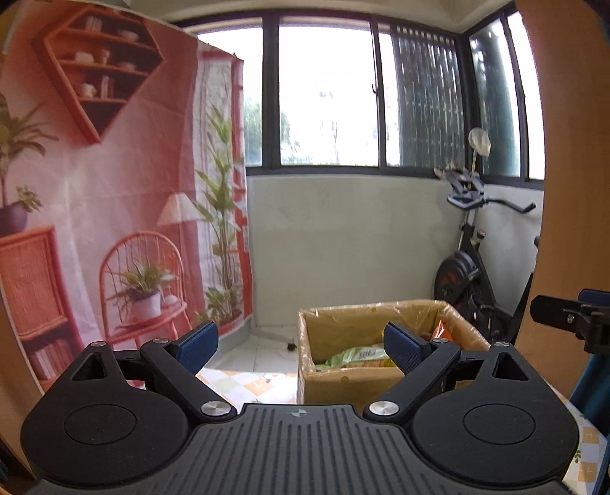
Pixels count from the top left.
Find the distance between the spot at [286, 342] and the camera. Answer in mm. Somewhere near 1707 mm.
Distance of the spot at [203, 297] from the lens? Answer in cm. I'd say 128.0 cm.
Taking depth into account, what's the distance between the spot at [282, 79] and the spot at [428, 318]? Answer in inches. Close to 70.7 in.
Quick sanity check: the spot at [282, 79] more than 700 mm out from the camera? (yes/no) Yes.
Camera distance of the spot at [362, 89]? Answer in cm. Depth: 169.8 cm.
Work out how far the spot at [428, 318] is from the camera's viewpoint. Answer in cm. 52.3 cm or so.
